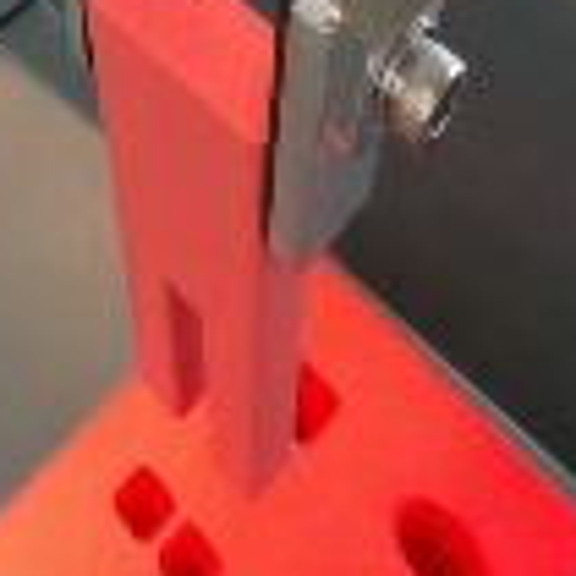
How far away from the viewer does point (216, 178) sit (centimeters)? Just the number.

13.7

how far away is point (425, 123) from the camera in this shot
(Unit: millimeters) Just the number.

110

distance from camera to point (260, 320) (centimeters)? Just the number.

15.4

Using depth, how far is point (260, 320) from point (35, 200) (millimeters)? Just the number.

320

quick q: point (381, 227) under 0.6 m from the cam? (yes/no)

Yes

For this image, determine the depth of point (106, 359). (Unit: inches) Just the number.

15.9

